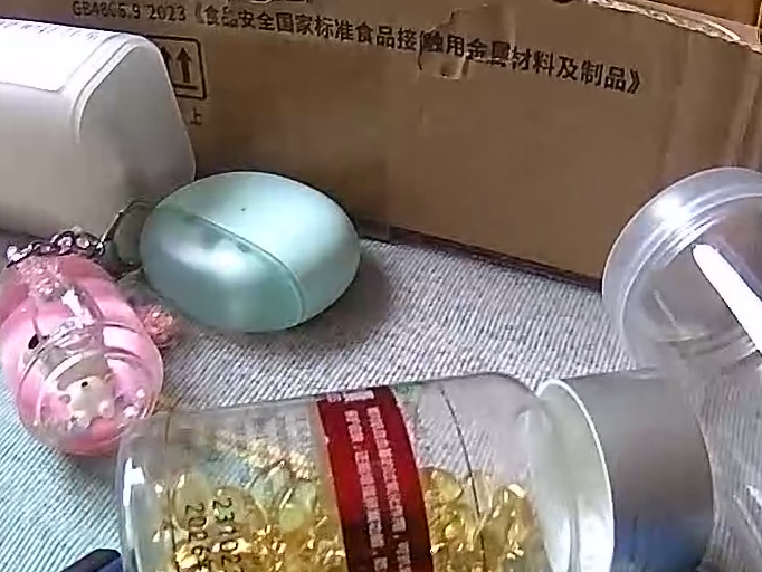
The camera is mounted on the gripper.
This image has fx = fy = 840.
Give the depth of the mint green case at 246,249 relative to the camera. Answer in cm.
Approximately 19.9 centimetres.

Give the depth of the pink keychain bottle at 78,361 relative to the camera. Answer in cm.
Approximately 16.1 centimetres.

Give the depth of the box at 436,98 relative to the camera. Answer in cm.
Approximately 19.8 centimetres.

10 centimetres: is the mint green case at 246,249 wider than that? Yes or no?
No

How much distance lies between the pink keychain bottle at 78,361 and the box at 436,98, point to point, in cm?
Around 10.5 centimetres.

